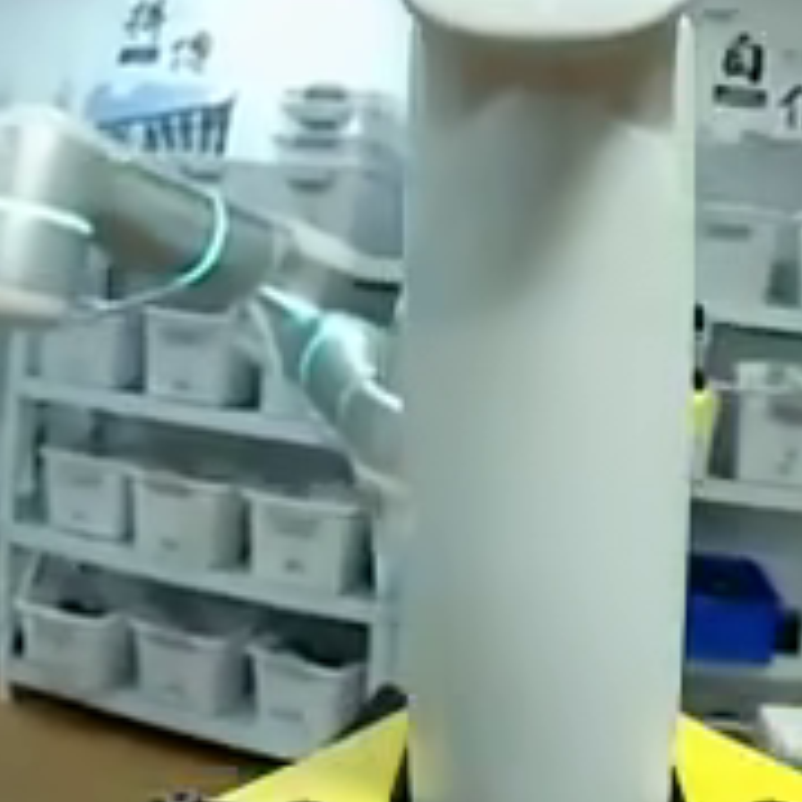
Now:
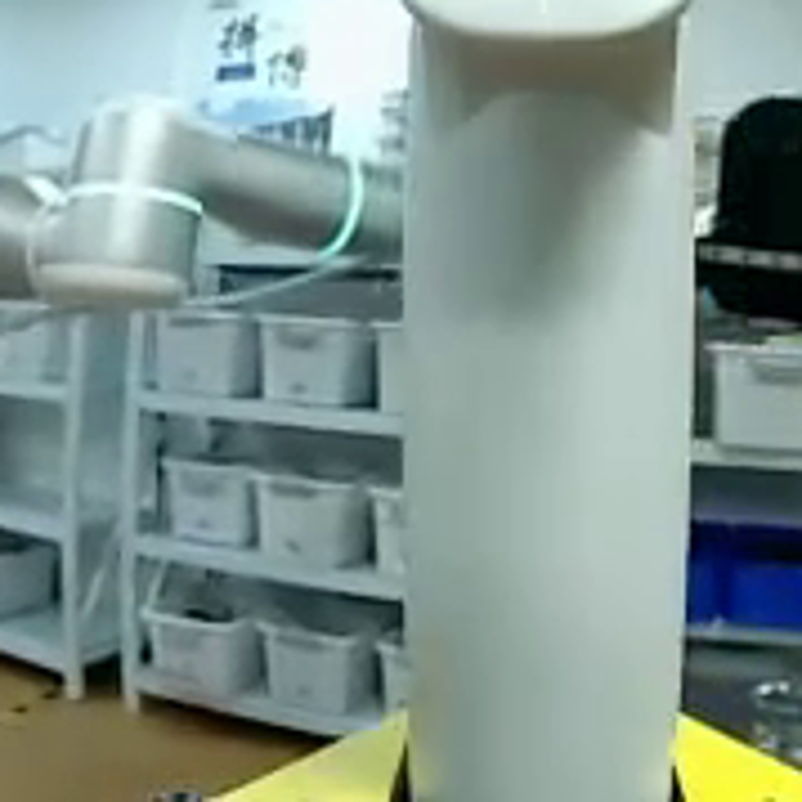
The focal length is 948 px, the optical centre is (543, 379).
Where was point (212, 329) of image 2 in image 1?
[98, 322]
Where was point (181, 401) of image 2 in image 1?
[63, 389]
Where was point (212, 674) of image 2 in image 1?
[84, 668]
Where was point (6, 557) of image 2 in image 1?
out of view
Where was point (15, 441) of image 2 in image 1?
out of view
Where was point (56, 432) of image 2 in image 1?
out of view
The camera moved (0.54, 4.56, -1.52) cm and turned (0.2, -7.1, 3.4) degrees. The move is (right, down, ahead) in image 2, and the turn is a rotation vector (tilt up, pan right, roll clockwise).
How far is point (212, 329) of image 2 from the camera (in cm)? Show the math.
Match in image 1: (98, 322)
Lens distortion: too large to triangulate
Depth by eye ≈ 248.1 cm
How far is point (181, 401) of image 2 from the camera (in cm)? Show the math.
Match in image 1: (63, 389)
Lens distortion: too large to triangulate
Depth by eye ≈ 249.3 cm
